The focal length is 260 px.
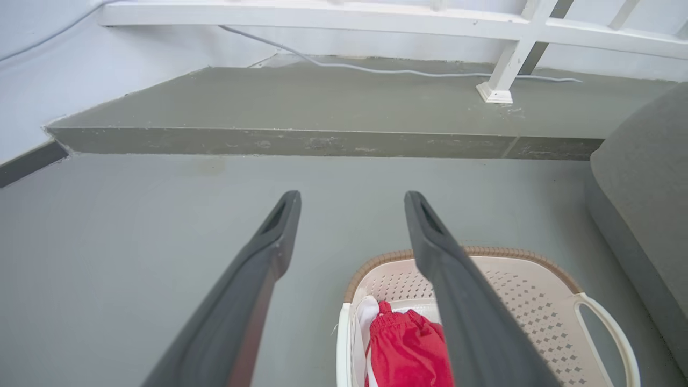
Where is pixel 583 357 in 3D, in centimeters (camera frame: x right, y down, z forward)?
(27.1, 19.5, 27.8)

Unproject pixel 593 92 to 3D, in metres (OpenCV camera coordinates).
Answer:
(0.706, -0.261, 0.712)

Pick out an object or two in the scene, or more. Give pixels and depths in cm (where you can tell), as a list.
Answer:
- basket (515, 290): 34.9 cm
- low concrete step (301, 140): 56.3 cm
- thin cable (375, 71)

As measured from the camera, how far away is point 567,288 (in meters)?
0.303

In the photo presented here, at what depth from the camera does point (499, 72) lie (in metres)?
0.610

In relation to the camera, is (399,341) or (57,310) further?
(57,310)

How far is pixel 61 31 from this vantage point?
1.450ft

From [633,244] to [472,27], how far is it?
1.556 ft

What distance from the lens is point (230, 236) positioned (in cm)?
47.4

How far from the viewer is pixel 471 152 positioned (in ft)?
1.976

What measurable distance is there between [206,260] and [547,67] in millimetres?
1055

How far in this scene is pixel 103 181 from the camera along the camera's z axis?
53.2 centimetres

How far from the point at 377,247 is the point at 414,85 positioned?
0.436 meters

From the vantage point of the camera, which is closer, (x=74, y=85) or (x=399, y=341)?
(x=399, y=341)

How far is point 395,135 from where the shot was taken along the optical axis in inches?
22.07

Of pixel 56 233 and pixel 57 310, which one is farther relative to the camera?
pixel 56 233

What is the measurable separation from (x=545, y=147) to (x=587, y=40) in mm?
238

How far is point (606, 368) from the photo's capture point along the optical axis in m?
0.357
